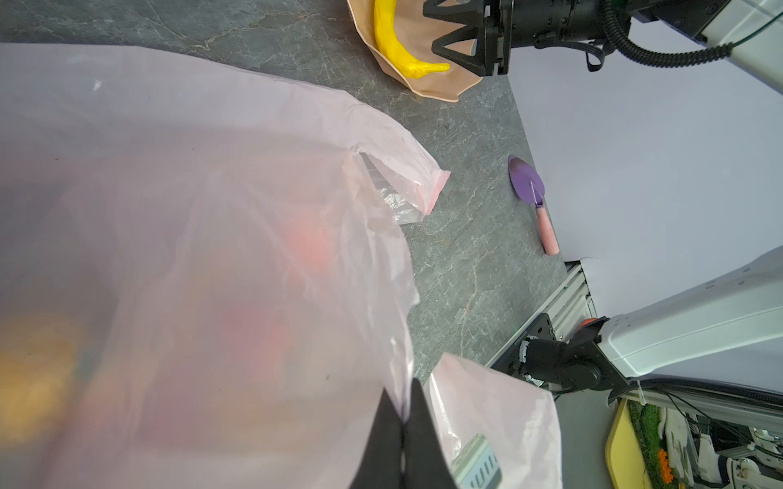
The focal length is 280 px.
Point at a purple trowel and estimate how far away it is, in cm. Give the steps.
Pixel: (526, 180)
Opposite edges: (512, 155), (558, 245)
Size in the image = sqrt((558 - 512)^2 + (245 - 155)^2) = 101 px
Physical size ≈ 20.3 cm
Distance from the camera = focal length * physical size / size in the image = 280 * 20.3 / 101 = 56.3 cm
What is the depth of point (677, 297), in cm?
29.7
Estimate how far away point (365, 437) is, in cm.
21.8
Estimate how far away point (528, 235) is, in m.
0.557
